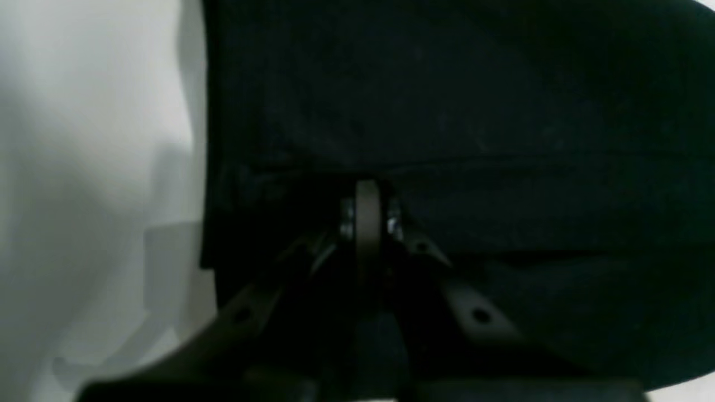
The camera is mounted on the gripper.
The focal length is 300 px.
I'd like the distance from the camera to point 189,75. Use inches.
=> Its depth is about 4.5 in.
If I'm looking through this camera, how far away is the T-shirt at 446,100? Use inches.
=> 5.0 in.
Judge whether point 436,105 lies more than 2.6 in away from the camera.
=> Yes.
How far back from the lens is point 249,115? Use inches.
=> Maybe 4.4 in.
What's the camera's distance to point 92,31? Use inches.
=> Approximately 4.1 in.
